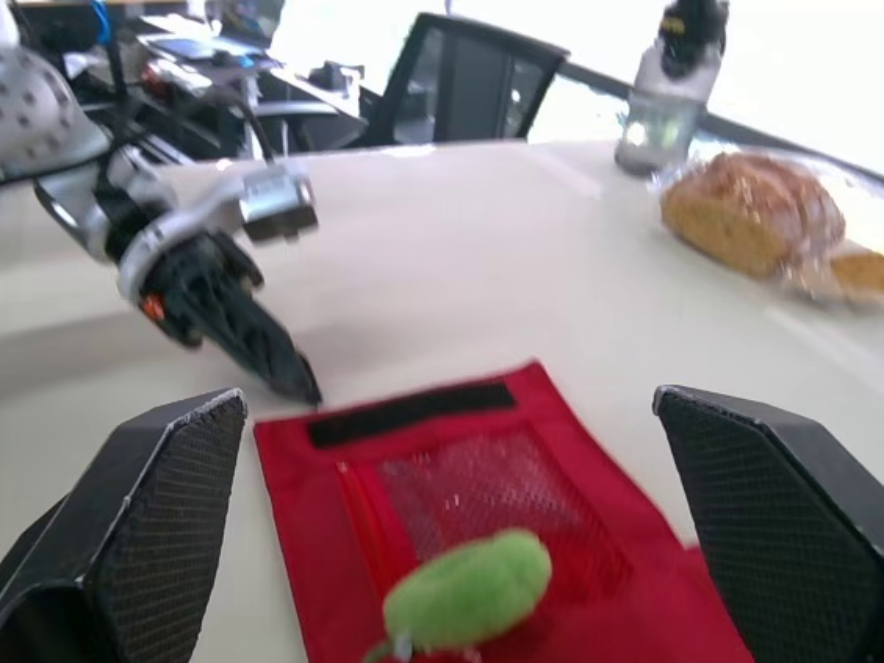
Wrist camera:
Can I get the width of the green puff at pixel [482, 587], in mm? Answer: 33 mm
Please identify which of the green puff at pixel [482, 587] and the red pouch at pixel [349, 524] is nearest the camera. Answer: The green puff
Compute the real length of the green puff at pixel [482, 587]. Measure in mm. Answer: 66 mm
